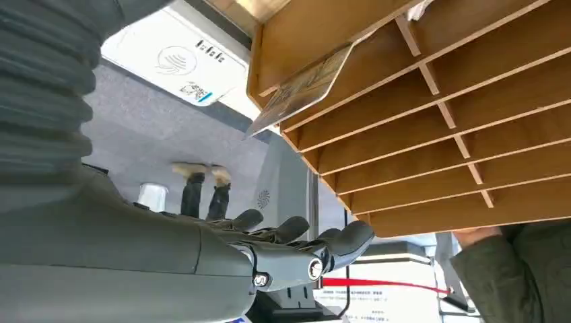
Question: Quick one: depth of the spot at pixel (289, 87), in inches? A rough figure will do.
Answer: 7 inches

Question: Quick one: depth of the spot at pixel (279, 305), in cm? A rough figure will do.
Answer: 111 centimetres

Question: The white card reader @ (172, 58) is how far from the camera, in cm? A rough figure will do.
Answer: 22 centimetres

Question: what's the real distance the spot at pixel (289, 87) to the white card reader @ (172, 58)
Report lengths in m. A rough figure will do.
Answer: 0.11 metres

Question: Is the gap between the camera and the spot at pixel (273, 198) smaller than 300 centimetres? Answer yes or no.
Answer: yes

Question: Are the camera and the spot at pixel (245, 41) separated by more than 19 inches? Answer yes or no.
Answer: no

